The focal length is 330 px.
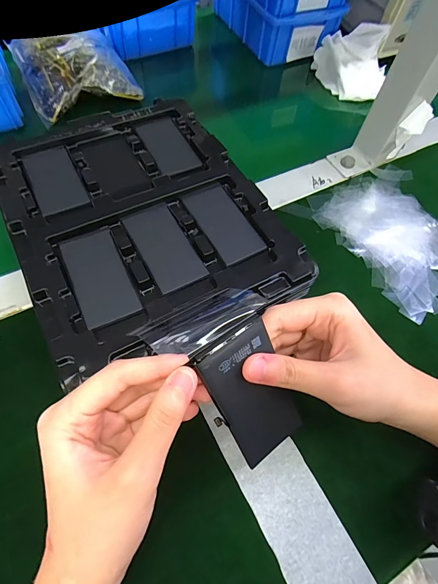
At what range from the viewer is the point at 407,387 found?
7.48 inches

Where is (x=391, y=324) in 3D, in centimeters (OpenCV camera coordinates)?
(16.1, 3.0, 30.9)

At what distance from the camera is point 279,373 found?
180mm

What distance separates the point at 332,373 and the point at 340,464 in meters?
0.117

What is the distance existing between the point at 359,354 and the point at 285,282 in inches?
4.01

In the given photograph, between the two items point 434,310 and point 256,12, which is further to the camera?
point 256,12

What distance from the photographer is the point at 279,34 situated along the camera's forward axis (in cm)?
47.3

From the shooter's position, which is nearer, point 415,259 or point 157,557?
point 157,557

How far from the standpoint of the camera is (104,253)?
0.929 ft

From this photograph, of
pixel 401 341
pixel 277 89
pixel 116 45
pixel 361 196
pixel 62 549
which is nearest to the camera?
pixel 62 549

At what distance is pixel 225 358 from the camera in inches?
6.94

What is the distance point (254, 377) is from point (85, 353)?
0.128 meters

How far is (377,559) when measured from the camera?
0.221 metres

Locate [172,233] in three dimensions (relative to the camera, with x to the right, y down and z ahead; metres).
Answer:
(-0.041, -0.052, 0.297)

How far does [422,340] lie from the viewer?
0.302 m

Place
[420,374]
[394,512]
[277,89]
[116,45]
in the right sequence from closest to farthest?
[420,374]
[394,512]
[116,45]
[277,89]

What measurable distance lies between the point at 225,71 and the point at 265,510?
68.3cm

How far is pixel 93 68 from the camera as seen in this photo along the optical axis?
0.404 m

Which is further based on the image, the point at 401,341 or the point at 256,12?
the point at 256,12

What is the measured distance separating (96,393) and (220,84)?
2.192ft

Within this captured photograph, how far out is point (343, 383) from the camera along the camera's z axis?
0.175 meters

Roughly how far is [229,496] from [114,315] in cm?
15.6

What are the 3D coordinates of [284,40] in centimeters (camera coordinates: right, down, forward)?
(9.5, -36.7, 48.3)
